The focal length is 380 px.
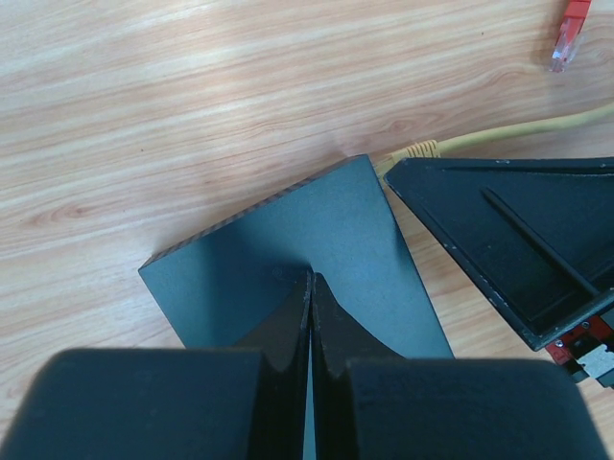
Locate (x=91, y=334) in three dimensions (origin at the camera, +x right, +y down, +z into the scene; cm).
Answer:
(-9.6, 4.4, 16.0)

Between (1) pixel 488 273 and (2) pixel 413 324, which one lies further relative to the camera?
(2) pixel 413 324

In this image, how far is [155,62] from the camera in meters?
0.150

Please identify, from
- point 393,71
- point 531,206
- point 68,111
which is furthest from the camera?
point 393,71

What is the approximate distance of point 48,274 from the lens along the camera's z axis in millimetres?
153

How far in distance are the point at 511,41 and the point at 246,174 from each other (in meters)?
0.146

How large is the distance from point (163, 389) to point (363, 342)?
57mm

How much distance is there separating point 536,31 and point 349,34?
0.098 metres

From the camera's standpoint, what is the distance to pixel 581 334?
11.7 centimetres

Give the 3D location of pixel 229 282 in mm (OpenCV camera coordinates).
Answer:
(-32, 19, 144)

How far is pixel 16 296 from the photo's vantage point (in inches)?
5.98

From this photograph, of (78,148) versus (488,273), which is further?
(78,148)

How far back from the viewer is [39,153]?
0.146 metres

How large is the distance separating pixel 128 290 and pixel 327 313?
103 millimetres

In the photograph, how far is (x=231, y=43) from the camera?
0.155 meters

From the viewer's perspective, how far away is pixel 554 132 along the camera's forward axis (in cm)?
19.5

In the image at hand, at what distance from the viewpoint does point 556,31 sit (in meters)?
0.187

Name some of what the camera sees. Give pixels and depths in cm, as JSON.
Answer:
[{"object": "loose red plug", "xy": [573, 29], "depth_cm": 17.6}]
